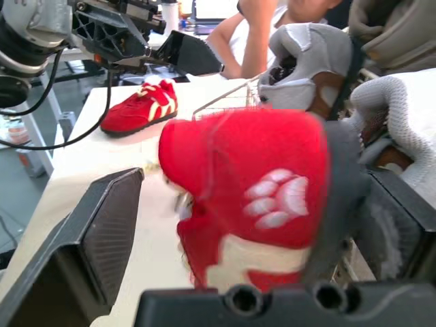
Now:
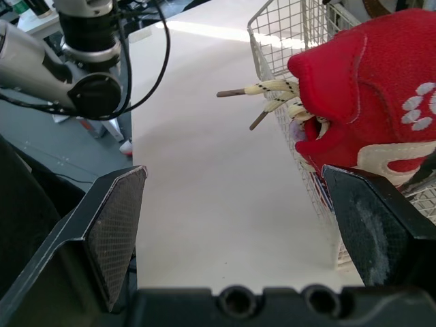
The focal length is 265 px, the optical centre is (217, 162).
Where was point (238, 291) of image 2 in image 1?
on the gripper
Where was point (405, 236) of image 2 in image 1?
on the gripper
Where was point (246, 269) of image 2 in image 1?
out of view
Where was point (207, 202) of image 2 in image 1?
hidden
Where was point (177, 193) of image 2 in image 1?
hidden
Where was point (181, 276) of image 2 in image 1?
out of view
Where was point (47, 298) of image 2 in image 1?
on the gripper
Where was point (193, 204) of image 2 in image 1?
hidden
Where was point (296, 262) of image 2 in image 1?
out of view
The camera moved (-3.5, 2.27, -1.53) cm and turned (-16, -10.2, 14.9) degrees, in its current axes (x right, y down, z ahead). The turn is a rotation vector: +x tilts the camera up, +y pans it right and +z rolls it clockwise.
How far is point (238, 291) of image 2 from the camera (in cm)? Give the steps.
In image 1: it moves with the camera, so can't triangulate
Depth ≈ 4.9 cm
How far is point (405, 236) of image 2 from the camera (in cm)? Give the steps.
In image 1: it moves with the camera, so can't triangulate
Depth ≈ 5.8 cm
